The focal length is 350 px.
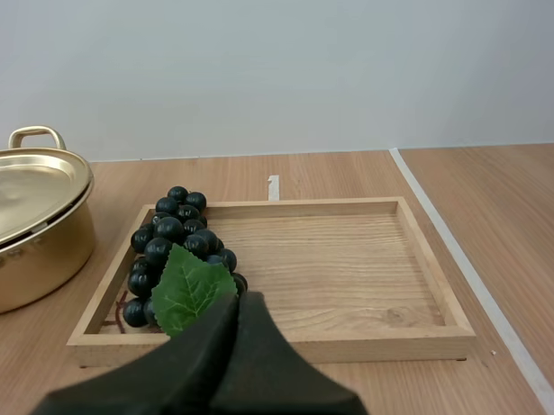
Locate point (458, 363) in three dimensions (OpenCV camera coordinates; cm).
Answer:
(12.0, 10.3, 22.6)

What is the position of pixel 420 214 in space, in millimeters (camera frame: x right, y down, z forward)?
(149, 7, 359)

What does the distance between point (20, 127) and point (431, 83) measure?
0.54 m

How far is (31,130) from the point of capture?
0.36 m

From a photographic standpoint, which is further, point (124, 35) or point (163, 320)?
point (124, 35)

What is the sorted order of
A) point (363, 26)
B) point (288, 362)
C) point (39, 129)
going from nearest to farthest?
point (288, 362) < point (39, 129) < point (363, 26)

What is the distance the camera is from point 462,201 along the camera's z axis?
375mm

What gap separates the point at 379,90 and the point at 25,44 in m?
0.42

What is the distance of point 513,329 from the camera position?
0.24 m

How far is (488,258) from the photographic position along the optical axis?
303 mm

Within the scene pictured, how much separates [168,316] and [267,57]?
325 millimetres

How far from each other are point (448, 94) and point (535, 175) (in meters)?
0.14

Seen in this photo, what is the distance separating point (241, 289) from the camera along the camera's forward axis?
0.24 metres

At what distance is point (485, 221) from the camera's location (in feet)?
1.13

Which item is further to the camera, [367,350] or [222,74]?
[222,74]

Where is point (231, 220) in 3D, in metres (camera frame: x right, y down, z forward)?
(-0.045, 0.013, 0.352)

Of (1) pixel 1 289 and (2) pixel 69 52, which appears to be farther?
(2) pixel 69 52

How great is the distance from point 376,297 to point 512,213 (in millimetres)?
198

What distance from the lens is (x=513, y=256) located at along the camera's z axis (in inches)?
11.94

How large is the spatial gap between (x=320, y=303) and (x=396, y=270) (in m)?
0.07

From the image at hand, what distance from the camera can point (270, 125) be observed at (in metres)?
0.47

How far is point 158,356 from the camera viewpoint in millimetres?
70

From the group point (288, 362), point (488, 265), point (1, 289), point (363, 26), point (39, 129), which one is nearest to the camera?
point (288, 362)
